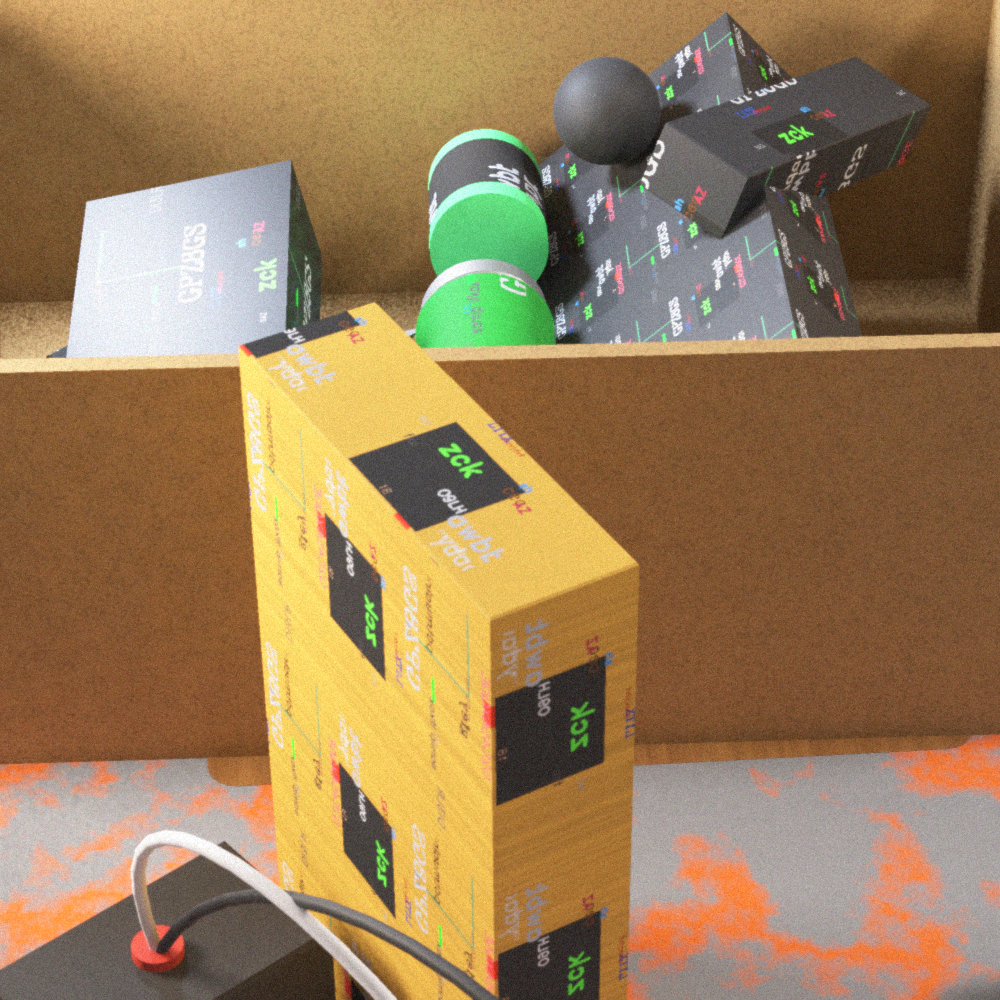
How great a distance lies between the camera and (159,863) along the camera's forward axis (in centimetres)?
125.5

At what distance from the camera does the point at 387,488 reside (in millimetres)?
955

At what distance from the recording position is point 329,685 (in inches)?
41.55

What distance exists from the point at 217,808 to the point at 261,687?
0.059m

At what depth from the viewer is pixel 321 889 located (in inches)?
44.98

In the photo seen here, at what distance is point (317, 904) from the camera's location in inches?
36.22

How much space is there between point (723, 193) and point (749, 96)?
0.085m

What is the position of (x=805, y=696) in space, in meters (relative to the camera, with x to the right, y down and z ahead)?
(0.141, 0.091, 1.301)

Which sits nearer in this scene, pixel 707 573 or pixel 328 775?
pixel 328 775

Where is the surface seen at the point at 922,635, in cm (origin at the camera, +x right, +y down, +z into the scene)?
(19.2, 6.2, 128.1)

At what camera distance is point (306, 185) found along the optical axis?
157.7cm

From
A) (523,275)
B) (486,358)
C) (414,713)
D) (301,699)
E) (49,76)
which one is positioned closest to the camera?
(414,713)

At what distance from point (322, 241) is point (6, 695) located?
41.4 cm

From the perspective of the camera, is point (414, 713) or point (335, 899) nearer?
point (414, 713)

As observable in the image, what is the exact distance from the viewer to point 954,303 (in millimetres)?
1609

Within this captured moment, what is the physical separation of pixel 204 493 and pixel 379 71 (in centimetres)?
39.8

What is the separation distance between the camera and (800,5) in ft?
4.989

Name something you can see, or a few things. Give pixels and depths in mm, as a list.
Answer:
- bottle (487, 203): 1413 mm
